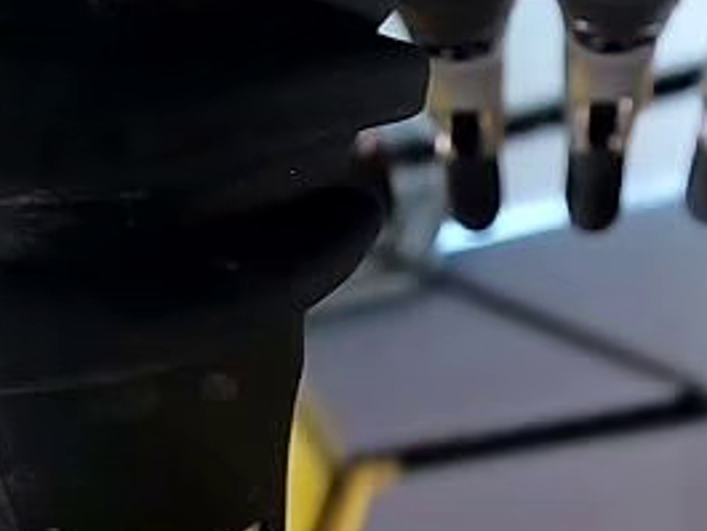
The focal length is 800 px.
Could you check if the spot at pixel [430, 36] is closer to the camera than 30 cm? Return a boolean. True
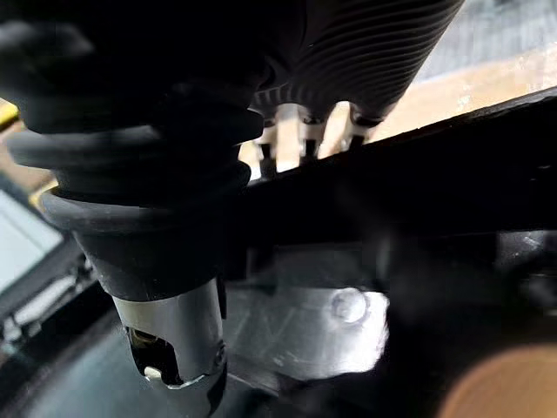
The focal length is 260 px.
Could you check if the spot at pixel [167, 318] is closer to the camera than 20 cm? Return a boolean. True
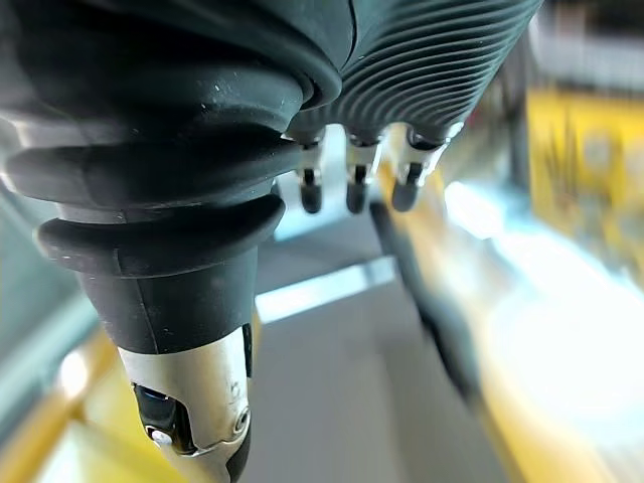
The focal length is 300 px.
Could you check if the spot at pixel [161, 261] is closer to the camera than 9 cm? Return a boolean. True
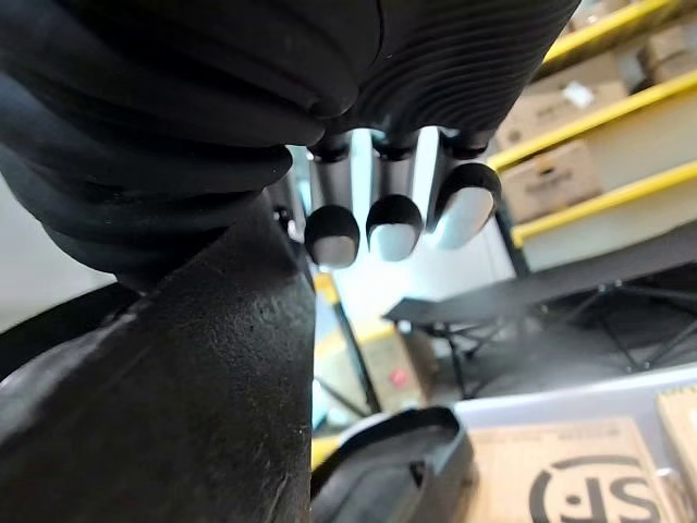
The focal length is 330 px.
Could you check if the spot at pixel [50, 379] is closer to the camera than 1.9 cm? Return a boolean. False
